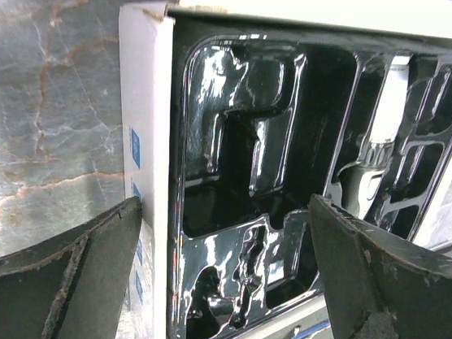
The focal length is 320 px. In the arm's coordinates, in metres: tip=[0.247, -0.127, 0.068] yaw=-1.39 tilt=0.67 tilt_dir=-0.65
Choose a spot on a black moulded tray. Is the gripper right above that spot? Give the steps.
Black moulded tray: at (275, 101)
Where the gripper would land: (183, 163)
Error right in the image ≈ 0.064 m
Error up in the image ≈ 0.029 m
Image right, in the arm's axes = (cos(yaw), sin(yaw)) = (cos(-1.39), sin(-1.39)) = (0.180, -0.984)
Image up, in the arm's axes = (-sin(yaw), cos(yaw)) = (0.984, 0.180)
Move = error right × image right + error up × image up = 0.064 × (0.180, -0.984) + 0.029 × (0.984, 0.180) = (0.040, -0.058) m
Target = tip + move = (0.247, -0.127) + (0.040, -0.058) = (0.287, -0.185) m
Distance to move = √(0.040² + (-0.058)²) = 0.070 m
Lined up (within 0.02 m)? 0.070 ≥ 0.02, so no
